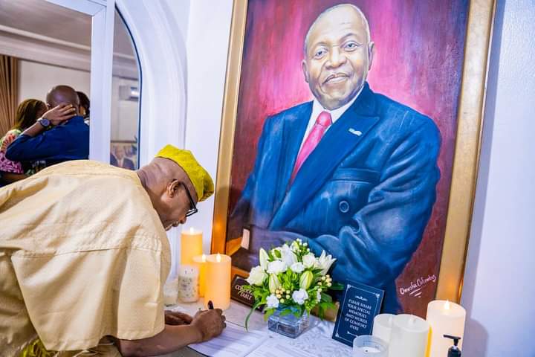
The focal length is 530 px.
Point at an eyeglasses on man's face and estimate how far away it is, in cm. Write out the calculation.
Pixel: (191, 201)
Endpoints: (183, 182), (192, 213)
Size in pixels = sqrt((192 - 183)^2 + (213 - 182)^2) = 32 px
Physical size: about 11.4 cm
Distance from the camera = focal length * physical size / size in pixels = 530 * 11.4 / 32 = 188.8 cm
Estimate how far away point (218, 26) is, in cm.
222.7
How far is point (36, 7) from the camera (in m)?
2.019
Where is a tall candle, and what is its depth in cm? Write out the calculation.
Pixel: (218, 280)
Endpoints: (218, 253), (218, 308)
Size in pixels = 308 - 253 = 55 px
Physical size: about 20.8 cm
Distance from the camera = focal length * physical size / size in pixels = 530 * 20.8 / 55 = 200.4 cm
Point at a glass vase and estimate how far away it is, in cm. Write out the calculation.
Pixel: (288, 322)
Endpoints: (267, 321), (307, 323)
Size in pixels = sqrt((307 - 267)^2 + (323 - 321)^2) = 40 px
Physical size: about 13.8 cm
Distance from the camera = focal length * physical size / size in pixels = 530 * 13.8 / 40 = 182.8 cm
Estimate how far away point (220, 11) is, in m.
2.210
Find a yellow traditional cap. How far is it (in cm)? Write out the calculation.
Pixel: (190, 169)
Endpoints: (166, 145), (212, 193)
Size in pixels = sqrt((212 - 166)^2 + (193 - 145)^2) = 66 px
Physical size: about 23.1 cm
Distance from the camera = focal length * physical size / size in pixels = 530 * 23.1 / 66 = 185.5 cm
